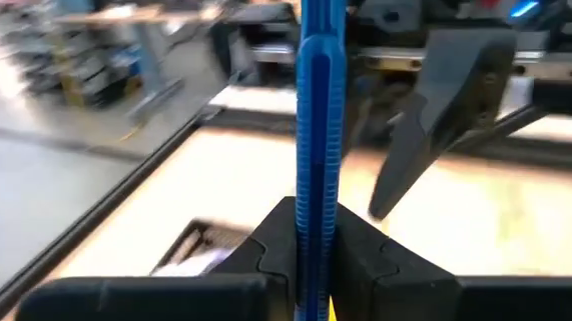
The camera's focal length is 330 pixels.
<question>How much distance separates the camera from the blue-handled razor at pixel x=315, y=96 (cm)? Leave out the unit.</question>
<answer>6.7</answer>
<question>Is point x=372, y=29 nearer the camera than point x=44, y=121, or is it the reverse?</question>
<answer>point x=372, y=29</answer>
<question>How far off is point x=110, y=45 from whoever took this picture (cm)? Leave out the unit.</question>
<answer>288.8</answer>
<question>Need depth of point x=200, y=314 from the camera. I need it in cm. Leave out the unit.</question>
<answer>3.5</answer>
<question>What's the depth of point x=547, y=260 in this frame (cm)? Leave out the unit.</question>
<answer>37.8</answer>
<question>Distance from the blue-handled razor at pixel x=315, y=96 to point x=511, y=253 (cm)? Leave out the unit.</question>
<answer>43.5</answer>
